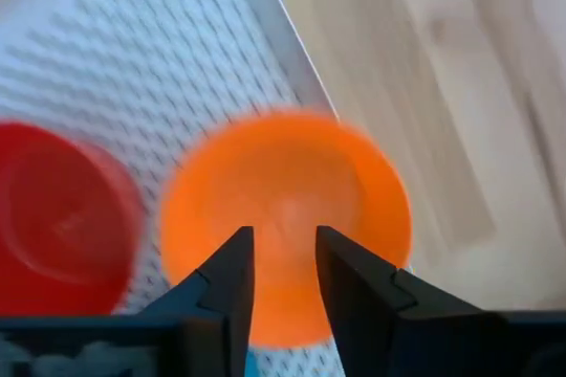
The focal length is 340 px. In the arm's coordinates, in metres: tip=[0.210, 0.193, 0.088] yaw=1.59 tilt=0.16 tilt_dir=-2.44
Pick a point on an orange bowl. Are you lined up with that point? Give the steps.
Orange bowl: pixel (284, 214)
Spot straight below the gripper: (295, 184)
Error right in the picture ≈ -0.006 m
Error up in the picture ≈ -0.018 m
Picture right, in the arm's axes = (cos(yaw), sin(yaw)) = (cos(1.59), sin(1.59)) = (-0.019, 1.000)
Picture up, in the arm's axes = (-sin(yaw), cos(yaw)) = (-1.000, -0.019)
Move = error right × picture right + error up × picture up = -0.006 × (-0.019, 1.000) + (-0.018) × (-1.000, -0.019) = (0.018, -0.006) m
New position = tip + move = (0.210, 0.193) + (0.018, -0.006) = (0.228, 0.187) m
Length of the move = √(0.018² + (-0.006)²) = 0.019 m
Lined up (within 0.02 m)? 0.019 < 0.02, so yes
